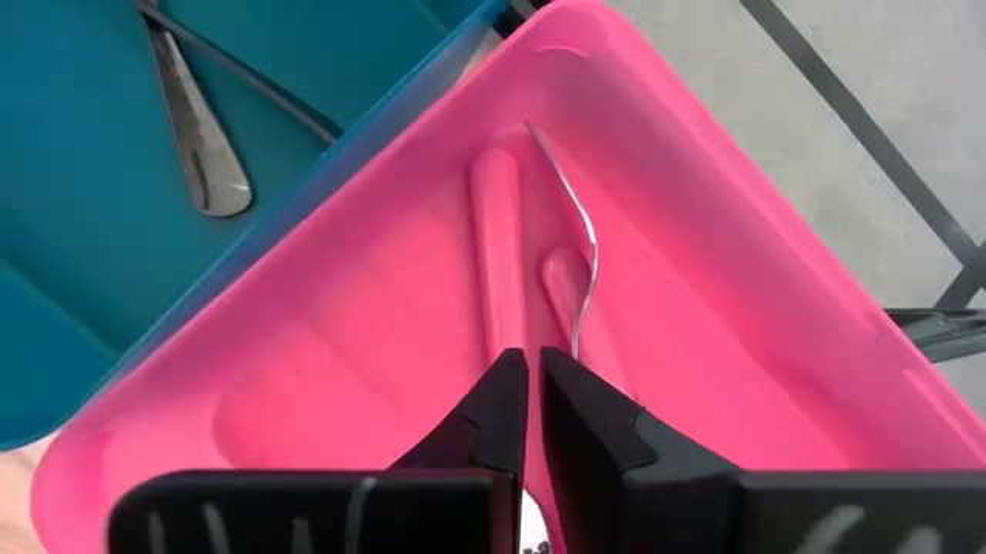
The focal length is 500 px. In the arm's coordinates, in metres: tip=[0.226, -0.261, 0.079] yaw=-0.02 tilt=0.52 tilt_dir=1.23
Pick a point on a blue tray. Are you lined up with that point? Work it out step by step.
Blue tray: at (117, 260)
Where the gripper would land: (480, 356)
Error right in the picture ≈ -0.127 m
Error up in the picture ≈ 0.031 m
Picture right, in the arm's axes = (cos(yaw), sin(yaw)) = (cos(-0.02), sin(-0.02)) = (1.000, -0.020)
Picture up, in the arm's axes = (-sin(yaw), cos(yaw)) = (0.020, 1.000)
Move = error right · picture right + error up · picture up = -0.127 · (1.000, -0.020) + 0.031 · (0.020, 1.000) = (-0.126, 0.034) m
Target = tip + move = (0.226, -0.261) + (-0.126, 0.034) = (0.100, -0.227) m
Distance to move = √((-0.126)² + 0.034²) = 0.131 m
Lined up (within 0.02 m)? 0.131 ≥ 0.02, so no
